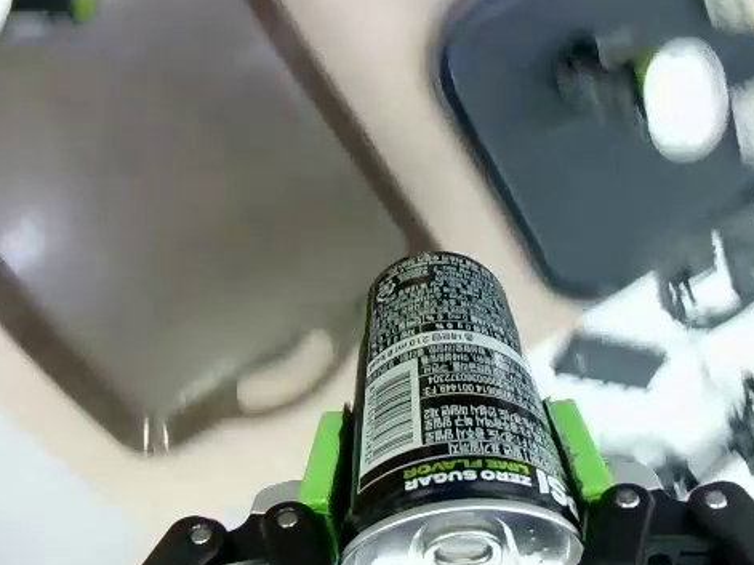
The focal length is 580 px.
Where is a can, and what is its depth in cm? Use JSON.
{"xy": [463, 524], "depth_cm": 10.0}
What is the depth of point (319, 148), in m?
0.348
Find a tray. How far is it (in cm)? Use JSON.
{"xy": [605, 212], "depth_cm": 41.7}
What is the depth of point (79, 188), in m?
0.323
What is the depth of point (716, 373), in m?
0.759
